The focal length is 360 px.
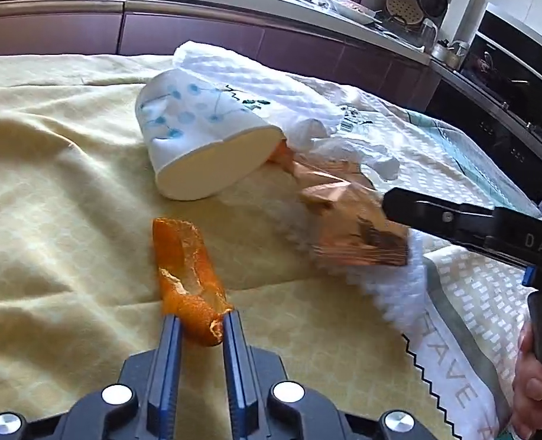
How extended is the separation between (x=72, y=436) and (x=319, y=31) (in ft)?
3.246

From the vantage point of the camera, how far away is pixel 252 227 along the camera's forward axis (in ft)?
0.714

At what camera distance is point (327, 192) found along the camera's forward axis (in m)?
0.213

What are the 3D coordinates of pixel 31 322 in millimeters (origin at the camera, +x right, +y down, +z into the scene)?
(-89, 39, 113)

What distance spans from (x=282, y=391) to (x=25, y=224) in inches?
5.78

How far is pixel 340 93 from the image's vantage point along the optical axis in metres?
0.484

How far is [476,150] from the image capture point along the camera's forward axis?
632 millimetres

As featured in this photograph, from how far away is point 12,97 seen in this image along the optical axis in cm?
22.5

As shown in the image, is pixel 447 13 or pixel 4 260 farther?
pixel 447 13

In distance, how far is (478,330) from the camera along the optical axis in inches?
9.17

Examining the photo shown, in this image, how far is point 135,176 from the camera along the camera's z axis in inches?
8.24

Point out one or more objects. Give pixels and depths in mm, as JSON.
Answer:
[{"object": "curled orange peel", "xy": [187, 272], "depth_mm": 156}, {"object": "tipped paper cup", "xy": [202, 133], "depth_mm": 201}]

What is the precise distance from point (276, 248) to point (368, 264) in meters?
0.055

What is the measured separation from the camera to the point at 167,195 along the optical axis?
0.654ft

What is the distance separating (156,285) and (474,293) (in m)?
0.249

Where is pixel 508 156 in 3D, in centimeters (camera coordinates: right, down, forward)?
(105.3, -27.7, 132.8)

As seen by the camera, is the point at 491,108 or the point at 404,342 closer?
the point at 404,342

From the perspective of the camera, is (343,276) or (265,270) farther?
(343,276)
